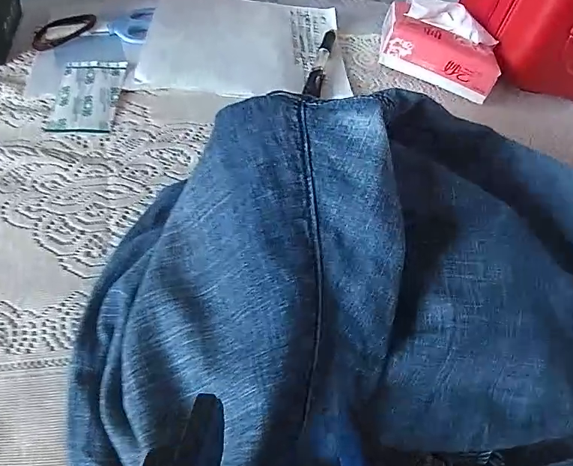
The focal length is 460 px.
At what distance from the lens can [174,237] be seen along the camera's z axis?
0.194 meters

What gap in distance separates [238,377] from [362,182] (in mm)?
87

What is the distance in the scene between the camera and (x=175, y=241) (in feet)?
0.634

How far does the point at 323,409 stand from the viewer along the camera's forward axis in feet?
0.470

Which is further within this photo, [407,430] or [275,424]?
[407,430]

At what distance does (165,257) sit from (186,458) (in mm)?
117

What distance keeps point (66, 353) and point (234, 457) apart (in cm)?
13.0

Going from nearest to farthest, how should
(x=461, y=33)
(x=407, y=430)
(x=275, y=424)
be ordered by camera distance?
1. (x=275, y=424)
2. (x=407, y=430)
3. (x=461, y=33)

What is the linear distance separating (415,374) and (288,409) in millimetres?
56

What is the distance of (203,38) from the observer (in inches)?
15.11

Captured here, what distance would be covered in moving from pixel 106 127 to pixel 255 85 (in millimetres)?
125

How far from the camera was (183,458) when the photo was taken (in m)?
0.084

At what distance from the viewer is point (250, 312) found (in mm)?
159

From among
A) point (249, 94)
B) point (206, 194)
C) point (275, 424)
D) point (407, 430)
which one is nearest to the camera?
point (275, 424)

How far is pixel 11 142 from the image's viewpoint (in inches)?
11.40

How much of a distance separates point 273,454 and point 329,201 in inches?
3.75

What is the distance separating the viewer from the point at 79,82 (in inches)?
12.98

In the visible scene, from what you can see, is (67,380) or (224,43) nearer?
(67,380)

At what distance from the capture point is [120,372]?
18.0 centimetres

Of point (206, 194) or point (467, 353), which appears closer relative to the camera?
point (467, 353)

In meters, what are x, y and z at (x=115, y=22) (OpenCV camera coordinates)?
(-0.156, -0.202, 0.378)

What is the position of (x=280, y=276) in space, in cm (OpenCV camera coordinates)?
(-0.2, 1.5, 16.2)

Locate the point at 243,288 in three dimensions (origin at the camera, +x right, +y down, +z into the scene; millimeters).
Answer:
(-16, 20, 165)
